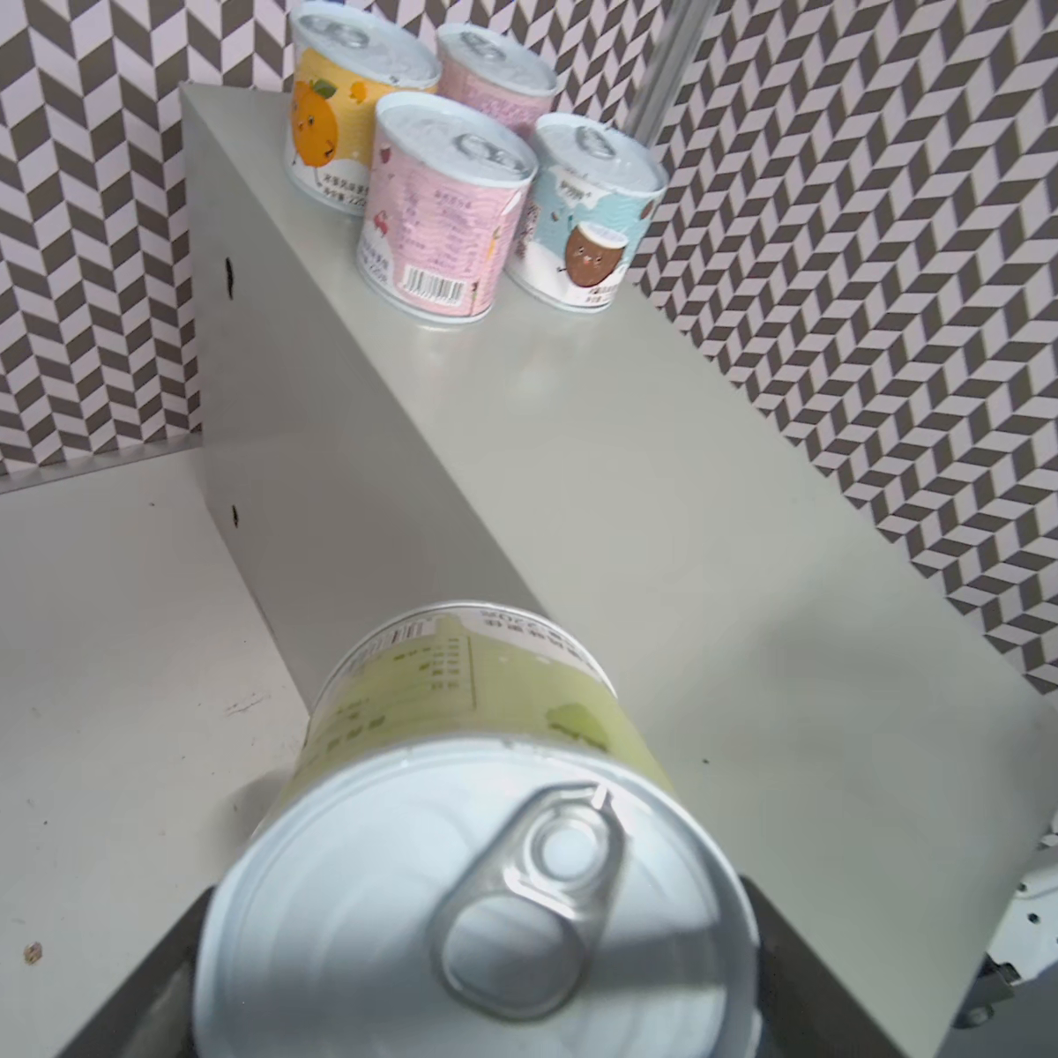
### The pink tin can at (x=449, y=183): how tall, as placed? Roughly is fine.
6 centimetres

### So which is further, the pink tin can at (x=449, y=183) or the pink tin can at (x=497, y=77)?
the pink tin can at (x=497, y=77)

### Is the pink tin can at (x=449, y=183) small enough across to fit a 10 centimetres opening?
yes

